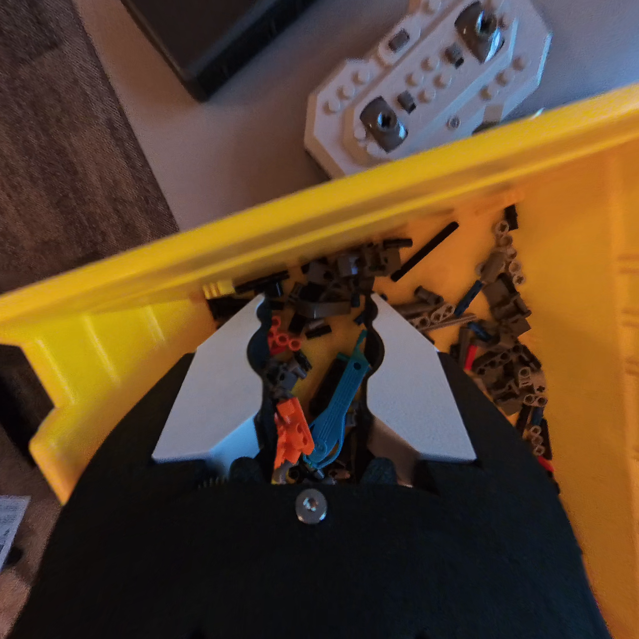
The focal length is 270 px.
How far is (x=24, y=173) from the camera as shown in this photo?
80.1cm

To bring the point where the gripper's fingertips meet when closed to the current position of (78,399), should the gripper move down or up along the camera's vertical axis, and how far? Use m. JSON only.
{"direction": "down", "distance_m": 0.038}

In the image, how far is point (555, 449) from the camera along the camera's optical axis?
0.174 m

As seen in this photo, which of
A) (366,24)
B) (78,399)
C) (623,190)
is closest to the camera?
(78,399)

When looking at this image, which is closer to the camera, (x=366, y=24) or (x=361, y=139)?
(x=361, y=139)

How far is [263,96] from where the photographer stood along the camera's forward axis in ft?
0.461

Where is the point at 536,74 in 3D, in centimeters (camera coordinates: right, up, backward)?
(9.1, 10.2, -11.2)

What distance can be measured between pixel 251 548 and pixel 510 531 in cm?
4.7

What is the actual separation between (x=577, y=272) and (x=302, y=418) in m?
0.162

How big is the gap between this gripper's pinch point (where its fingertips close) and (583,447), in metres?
0.176

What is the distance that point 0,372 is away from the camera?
918mm

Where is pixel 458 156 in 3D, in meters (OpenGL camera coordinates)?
(0.034, 0.040, -0.066)

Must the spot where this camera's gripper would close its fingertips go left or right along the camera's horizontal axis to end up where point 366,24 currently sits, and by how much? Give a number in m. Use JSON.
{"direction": "right", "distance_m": 0.024}

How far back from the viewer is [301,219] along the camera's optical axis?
0.218ft

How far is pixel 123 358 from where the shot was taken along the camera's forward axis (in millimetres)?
96

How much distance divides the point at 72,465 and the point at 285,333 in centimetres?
10.5

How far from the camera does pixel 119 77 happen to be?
0.139 metres

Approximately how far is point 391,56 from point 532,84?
62 millimetres

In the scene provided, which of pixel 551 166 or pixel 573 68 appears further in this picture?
pixel 573 68

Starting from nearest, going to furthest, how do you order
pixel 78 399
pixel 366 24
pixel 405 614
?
pixel 405 614, pixel 78 399, pixel 366 24

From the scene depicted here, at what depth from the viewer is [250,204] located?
0.496 ft

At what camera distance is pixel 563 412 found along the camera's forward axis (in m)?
0.161

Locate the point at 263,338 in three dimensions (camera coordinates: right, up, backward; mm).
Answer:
(-23, -8, -108)

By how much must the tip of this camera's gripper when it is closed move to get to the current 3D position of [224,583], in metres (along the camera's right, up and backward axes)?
(-0.014, -0.055, 0.111)

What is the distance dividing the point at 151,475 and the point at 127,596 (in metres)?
0.022

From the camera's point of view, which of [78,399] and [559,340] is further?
[559,340]

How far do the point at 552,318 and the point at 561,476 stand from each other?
0.113 meters
